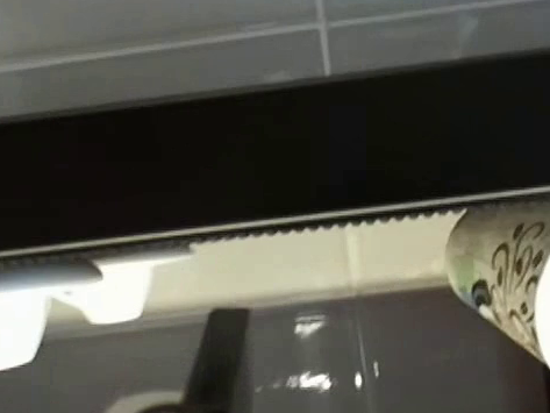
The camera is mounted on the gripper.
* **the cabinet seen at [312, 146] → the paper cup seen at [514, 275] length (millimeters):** 114
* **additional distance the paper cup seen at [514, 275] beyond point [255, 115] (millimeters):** 60
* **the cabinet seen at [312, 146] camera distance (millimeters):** 285
